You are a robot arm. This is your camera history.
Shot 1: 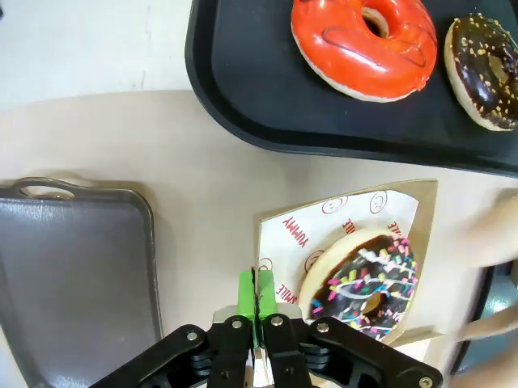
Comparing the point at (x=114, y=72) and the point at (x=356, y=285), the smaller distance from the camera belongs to the point at (x=356, y=285).
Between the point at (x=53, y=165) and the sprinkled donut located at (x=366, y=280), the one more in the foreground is the sprinkled donut located at (x=366, y=280).
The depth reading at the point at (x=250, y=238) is 12.7 inches.
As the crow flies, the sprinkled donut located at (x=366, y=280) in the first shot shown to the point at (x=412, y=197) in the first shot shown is 2.4 inches.
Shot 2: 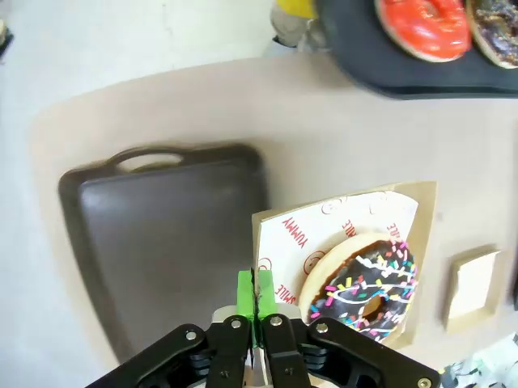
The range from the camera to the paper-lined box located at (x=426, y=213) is 6.6 inches.
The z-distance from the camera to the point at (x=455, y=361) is 17.7 inches.
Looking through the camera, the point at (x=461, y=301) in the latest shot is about 16.3 inches away.
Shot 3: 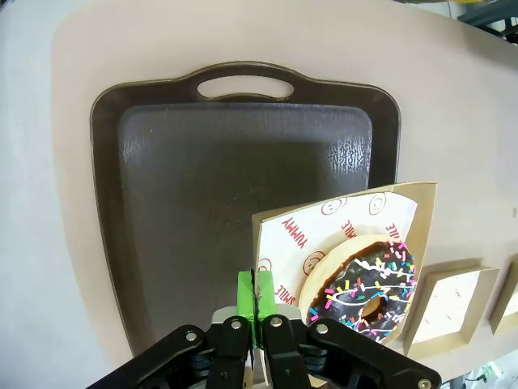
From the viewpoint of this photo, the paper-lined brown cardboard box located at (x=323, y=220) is 5.6 inches away.
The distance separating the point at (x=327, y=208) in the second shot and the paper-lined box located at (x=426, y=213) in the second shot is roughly 3.2 inches.
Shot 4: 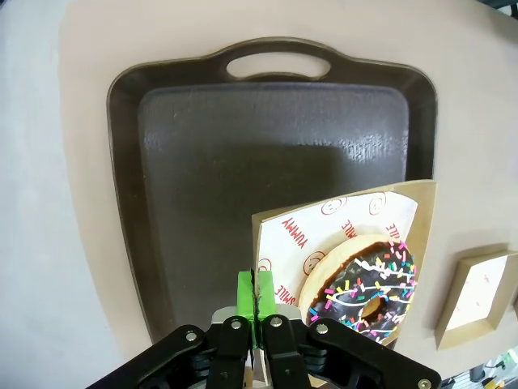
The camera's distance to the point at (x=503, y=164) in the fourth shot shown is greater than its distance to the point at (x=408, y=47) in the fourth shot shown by 1.5 inches.
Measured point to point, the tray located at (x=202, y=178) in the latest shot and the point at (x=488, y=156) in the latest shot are 12.7 inches apart.
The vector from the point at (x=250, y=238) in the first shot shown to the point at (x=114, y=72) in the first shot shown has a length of 9.6 inches.
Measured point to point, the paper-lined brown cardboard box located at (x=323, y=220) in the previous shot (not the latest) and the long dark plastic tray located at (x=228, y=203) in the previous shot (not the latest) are 6.2 inches apart.
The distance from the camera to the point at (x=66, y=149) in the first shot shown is 11.4 inches.
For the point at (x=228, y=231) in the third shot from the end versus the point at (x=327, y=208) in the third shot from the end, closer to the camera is the point at (x=327, y=208) in the third shot from the end.
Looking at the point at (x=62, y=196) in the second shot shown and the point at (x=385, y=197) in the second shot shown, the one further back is the point at (x=62, y=196) in the second shot shown.
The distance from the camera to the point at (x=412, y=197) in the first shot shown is 6.5 inches.
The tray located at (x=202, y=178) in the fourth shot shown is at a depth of 10.3 inches.
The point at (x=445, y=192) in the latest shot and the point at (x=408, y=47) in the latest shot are 6.2 inches apart.
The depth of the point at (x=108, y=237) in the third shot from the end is 14.7 inches.
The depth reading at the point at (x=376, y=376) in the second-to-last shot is 2.9 inches.
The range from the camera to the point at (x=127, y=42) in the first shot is 10.9 inches.
